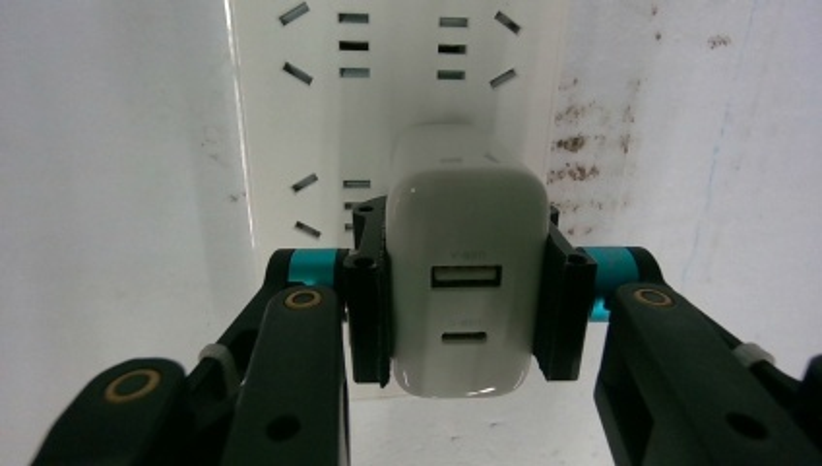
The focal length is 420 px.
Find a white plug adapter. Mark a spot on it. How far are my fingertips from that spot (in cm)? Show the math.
Where the fingertips would meet: at (443, 257), depth ≈ 11.2 cm
White plug adapter: at (466, 208), depth ≈ 7.8 cm
Forward = object depth - fingertip depth = 7.8 - 11.2 = -3.4 cm
Right of the fingertips ≈ 0.2 cm
Down from the fingertips ≈ -1.1 cm
Straight-line distance = √(forward² + right² + down²) = √((-3.4)² + 0.2² + (-1.1)²) = 3.6 cm
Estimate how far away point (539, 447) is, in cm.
20.4
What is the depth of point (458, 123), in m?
0.117
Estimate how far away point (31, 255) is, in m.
0.142
